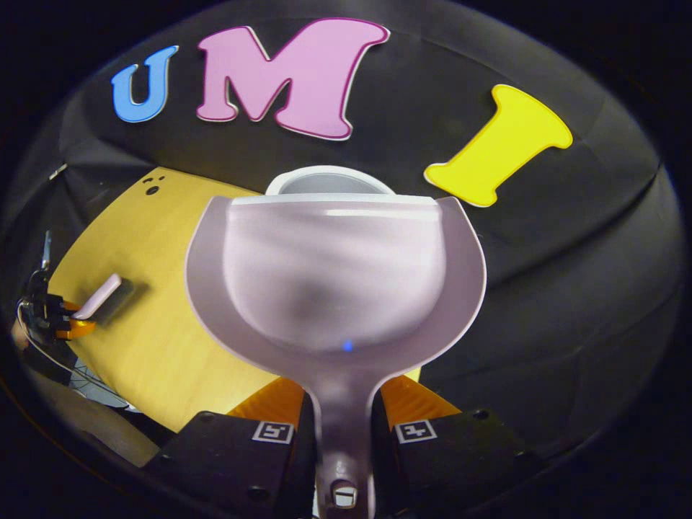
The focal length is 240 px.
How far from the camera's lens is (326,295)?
0.168m

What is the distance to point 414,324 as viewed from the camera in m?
0.160

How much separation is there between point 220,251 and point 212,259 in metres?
0.012

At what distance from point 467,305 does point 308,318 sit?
0.366 ft

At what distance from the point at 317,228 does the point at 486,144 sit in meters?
0.323

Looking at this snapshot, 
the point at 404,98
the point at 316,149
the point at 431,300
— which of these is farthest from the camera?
the point at 316,149

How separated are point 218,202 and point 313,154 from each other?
31.6 centimetres

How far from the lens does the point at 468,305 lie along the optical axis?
13.5 centimetres

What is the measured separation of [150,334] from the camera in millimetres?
300

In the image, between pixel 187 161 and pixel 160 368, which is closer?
pixel 160 368

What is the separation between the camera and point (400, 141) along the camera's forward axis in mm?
340

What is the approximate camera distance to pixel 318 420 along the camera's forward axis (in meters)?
0.079

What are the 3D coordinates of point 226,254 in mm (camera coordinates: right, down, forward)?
(-96, -5, 169)

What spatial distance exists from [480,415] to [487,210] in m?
0.448

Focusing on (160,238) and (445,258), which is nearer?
(445,258)

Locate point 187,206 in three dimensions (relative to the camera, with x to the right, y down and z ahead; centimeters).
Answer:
(-42.4, -16.5, 49.7)

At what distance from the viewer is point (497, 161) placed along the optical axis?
29.2cm

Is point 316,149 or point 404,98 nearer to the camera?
point 404,98

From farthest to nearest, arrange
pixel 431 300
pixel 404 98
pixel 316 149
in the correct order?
pixel 316 149 → pixel 404 98 → pixel 431 300

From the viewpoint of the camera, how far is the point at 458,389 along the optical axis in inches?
20.76

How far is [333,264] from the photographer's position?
174mm

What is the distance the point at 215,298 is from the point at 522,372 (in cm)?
70.8

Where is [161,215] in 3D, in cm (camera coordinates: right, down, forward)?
(-49.3, -13.7, 46.1)
